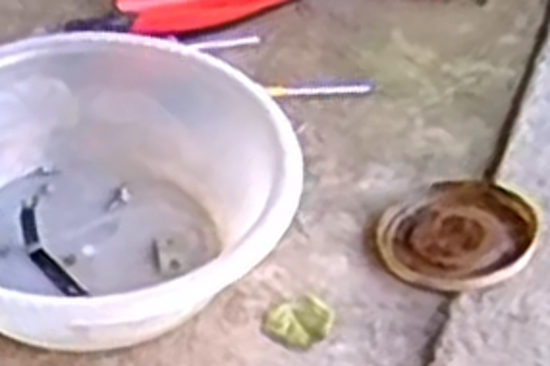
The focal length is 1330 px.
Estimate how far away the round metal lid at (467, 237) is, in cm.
111.0
